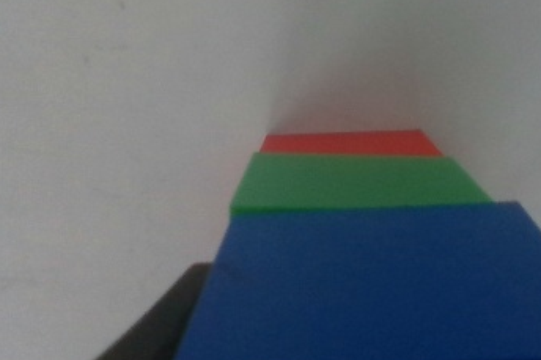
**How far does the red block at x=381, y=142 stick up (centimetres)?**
1.7 cm

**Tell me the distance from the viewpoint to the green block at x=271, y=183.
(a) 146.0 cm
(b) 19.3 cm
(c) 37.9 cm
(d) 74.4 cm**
b

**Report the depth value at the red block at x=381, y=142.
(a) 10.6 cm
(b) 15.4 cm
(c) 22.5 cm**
c

